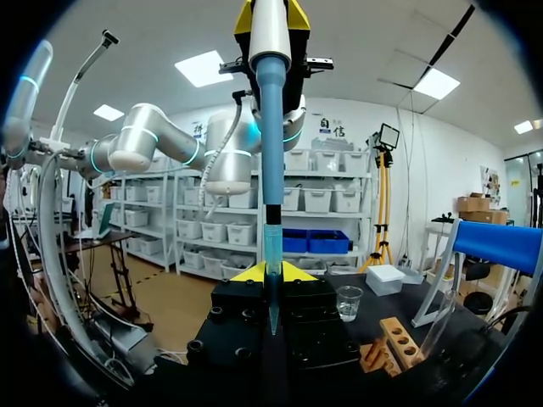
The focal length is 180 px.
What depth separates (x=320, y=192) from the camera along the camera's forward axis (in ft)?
5.56

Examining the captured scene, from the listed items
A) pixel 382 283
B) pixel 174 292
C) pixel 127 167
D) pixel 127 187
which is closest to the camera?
pixel 127 167

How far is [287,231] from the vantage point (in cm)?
230.6

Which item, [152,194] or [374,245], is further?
[152,194]

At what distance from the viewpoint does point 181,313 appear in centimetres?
122.5

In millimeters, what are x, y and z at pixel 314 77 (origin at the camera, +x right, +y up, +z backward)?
(504, 1554, -1887)

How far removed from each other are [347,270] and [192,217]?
2.25m

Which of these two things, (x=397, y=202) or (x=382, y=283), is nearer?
(x=382, y=283)

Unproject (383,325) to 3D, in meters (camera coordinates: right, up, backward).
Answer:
(0.197, -0.232, -0.220)

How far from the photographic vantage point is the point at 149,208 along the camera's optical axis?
2695mm

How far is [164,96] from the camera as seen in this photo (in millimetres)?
2125

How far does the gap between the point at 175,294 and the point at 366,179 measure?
8.556ft

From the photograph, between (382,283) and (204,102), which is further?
(204,102)

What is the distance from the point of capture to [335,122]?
2303mm

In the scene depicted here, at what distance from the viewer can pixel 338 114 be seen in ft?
7.54

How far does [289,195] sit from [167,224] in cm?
207.4

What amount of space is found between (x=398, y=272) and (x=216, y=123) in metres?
0.69

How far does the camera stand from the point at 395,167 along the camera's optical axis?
2.15m

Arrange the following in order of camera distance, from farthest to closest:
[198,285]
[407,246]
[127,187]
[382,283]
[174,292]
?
[127,187] > [407,246] > [198,285] > [174,292] > [382,283]

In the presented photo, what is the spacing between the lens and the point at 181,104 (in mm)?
2470

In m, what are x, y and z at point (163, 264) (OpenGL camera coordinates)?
(-1.592, -0.938, -2.063)

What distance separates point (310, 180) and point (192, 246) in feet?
6.22

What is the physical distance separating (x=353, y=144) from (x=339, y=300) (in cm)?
232.2
